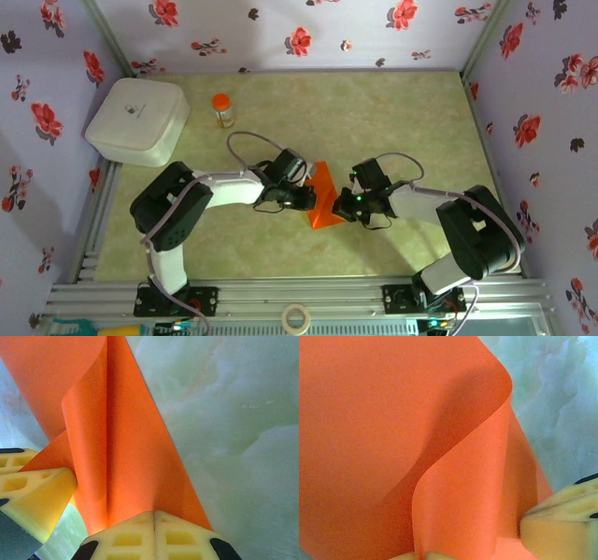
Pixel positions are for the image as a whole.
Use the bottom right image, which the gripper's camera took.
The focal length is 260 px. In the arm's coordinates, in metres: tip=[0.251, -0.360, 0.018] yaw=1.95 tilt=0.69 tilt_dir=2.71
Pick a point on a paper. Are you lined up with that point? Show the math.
Paper: at (340, 428)
Going straight down, the gripper lands at: (420, 547)
Error right in the picture ≈ -0.030 m
Error up in the picture ≈ 0.042 m
Picture right, in the arm's axes = (cos(yaw), sin(yaw)) = (cos(1.95), sin(1.95)) = (-0.370, 0.929)
Picture up, in the arm's axes = (-sin(yaw), cos(yaw)) = (-0.929, -0.370)
Move = error right × picture right + error up × picture up = -0.030 × (-0.370, 0.929) + 0.042 × (-0.929, -0.370) = (-0.028, -0.043) m
New position = tip + move = (0.251, -0.360) + (-0.028, -0.043) = (0.223, -0.403) m
Length of the move = √((-0.028)² + (-0.043)²) = 0.051 m
Lined up (within 0.02 m)? 0.051 ≥ 0.02, so no
